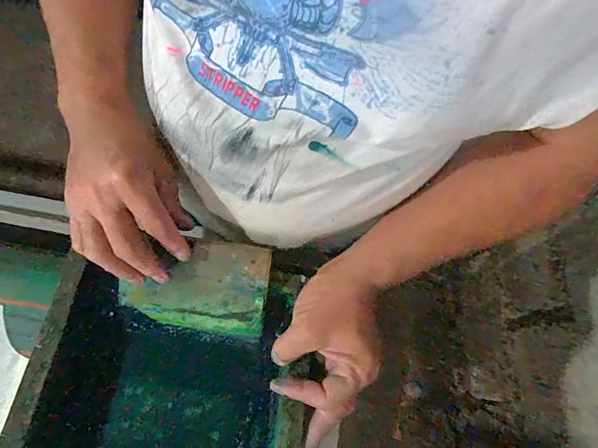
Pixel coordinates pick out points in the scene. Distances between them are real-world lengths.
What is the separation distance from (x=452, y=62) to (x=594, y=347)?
2.813ft

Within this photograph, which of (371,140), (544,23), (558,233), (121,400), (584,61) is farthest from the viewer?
(558,233)

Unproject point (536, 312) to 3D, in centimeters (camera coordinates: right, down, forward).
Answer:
(55.4, 21.2, 102.7)

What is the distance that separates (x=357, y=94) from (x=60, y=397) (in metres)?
0.353

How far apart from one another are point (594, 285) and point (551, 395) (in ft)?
0.973

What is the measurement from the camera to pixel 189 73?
0.996 ft

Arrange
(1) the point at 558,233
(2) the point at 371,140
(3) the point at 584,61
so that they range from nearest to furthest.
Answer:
(3) the point at 584,61, (2) the point at 371,140, (1) the point at 558,233

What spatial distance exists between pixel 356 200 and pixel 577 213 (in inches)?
32.09

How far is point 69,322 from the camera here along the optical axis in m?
0.357

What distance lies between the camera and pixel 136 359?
0.379 m

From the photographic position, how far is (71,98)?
0.344 meters

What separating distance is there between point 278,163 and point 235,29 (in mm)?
100

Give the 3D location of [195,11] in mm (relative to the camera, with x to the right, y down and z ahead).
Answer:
(-75, -150, 283)

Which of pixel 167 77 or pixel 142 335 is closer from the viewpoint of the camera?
pixel 167 77

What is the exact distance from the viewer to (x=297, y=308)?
358 millimetres

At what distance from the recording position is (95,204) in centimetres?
30.8

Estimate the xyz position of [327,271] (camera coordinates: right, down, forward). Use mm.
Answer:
(23, 43, 374)

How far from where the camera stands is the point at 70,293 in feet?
1.189

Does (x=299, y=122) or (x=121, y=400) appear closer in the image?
(x=299, y=122)

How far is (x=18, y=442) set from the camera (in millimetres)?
311

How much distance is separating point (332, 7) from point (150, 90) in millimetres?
199

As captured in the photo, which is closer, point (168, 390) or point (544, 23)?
point (544, 23)

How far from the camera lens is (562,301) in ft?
3.153
